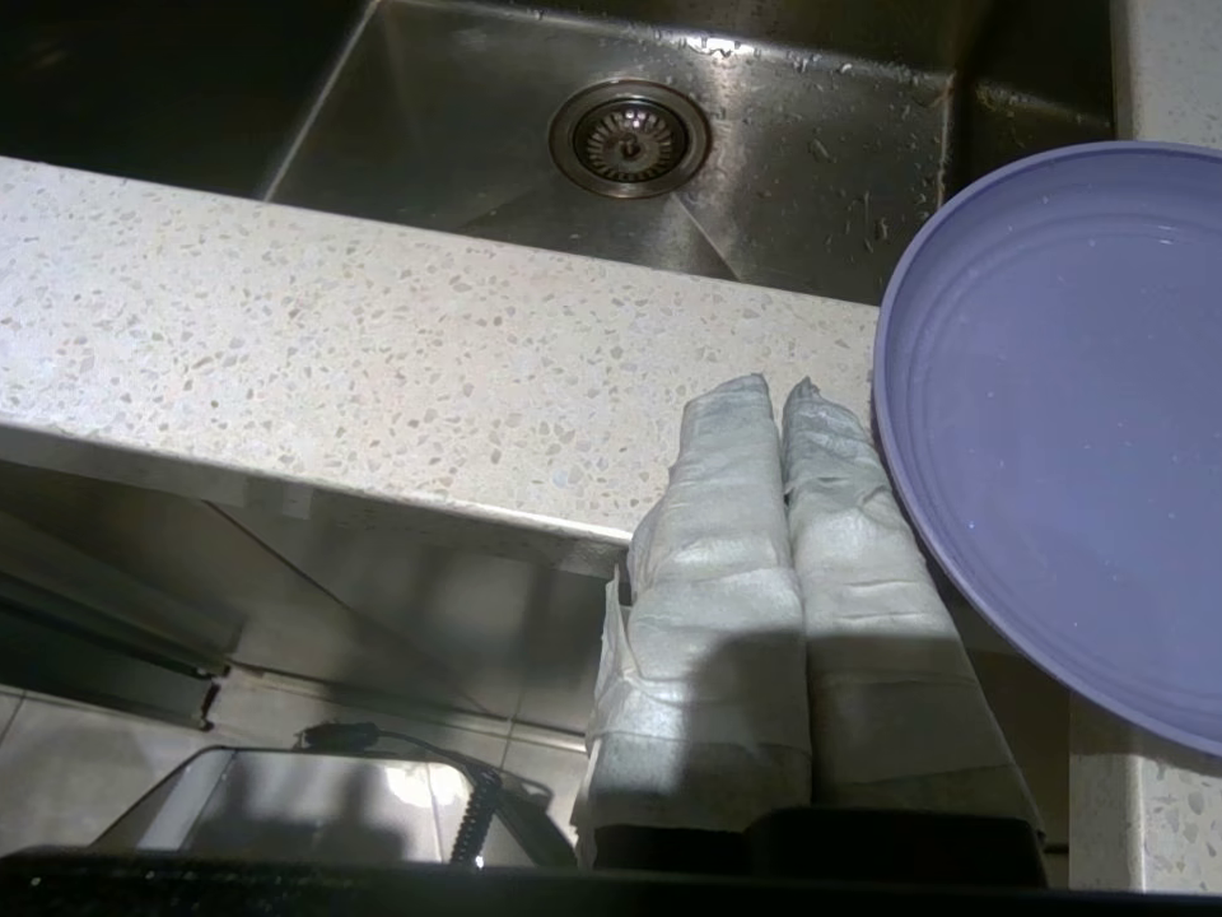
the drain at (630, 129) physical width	0.114 m.
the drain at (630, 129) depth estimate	0.601 m.
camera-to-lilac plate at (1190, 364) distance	0.261 m.
